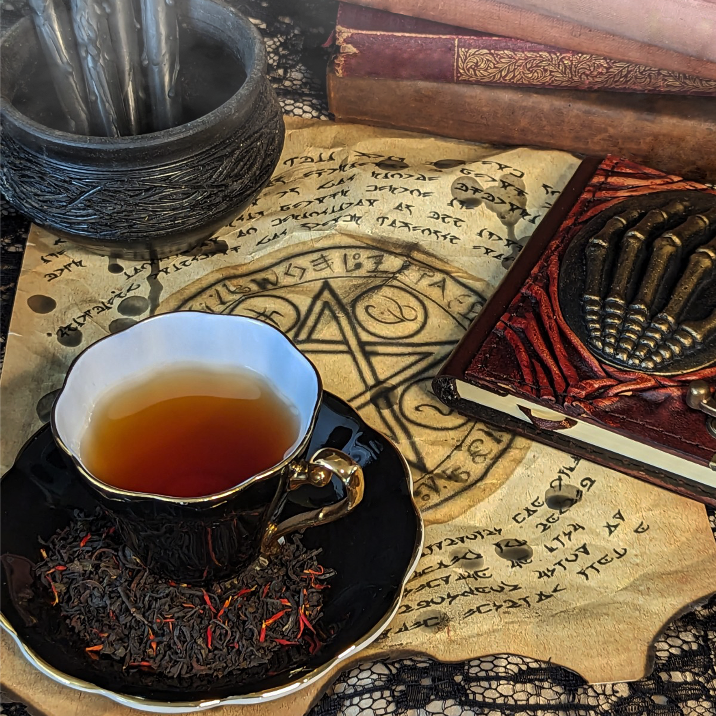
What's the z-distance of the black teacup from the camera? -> 0.338 metres
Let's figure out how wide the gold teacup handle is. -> 0.023 metres
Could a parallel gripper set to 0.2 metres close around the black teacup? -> Yes
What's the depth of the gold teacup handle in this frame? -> 0.358 metres
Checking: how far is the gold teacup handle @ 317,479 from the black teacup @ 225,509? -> 0.034 metres
